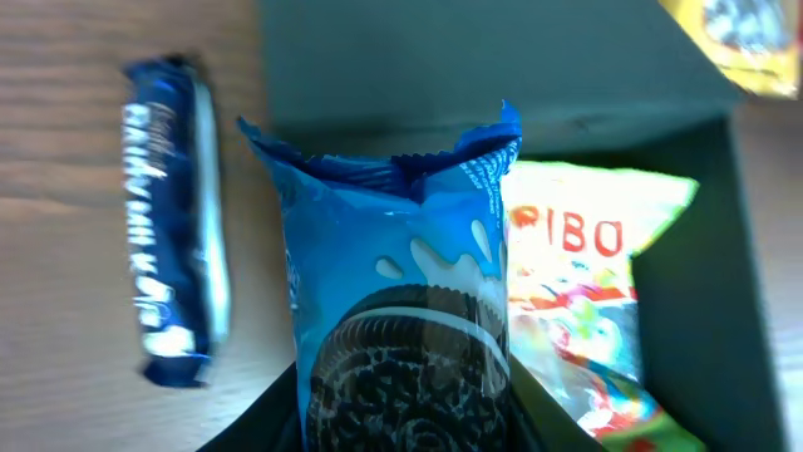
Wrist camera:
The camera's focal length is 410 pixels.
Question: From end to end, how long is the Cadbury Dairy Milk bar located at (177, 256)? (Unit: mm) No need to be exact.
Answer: It comes to about 144 mm.

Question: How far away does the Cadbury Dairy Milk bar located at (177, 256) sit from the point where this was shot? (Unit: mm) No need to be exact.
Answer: Roughly 175 mm.

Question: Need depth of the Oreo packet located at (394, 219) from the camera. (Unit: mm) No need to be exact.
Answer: 62 mm or so.

